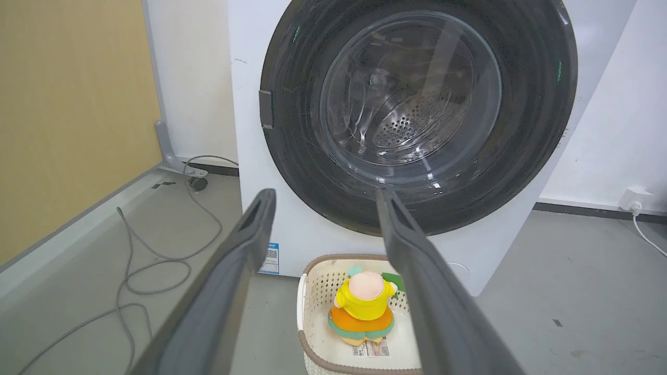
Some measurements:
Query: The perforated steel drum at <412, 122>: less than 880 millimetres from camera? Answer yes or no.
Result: Yes.
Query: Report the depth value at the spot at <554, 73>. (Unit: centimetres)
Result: Approximately 35.4 centimetres.
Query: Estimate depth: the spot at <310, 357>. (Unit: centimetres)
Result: Approximately 39.3 centimetres.
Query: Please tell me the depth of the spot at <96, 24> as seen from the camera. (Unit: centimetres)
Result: Approximately 69.6 centimetres.
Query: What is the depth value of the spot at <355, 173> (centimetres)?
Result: Approximately 52.4 centimetres.
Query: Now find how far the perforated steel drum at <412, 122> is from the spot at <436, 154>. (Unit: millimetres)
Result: Approximately 83 millimetres.
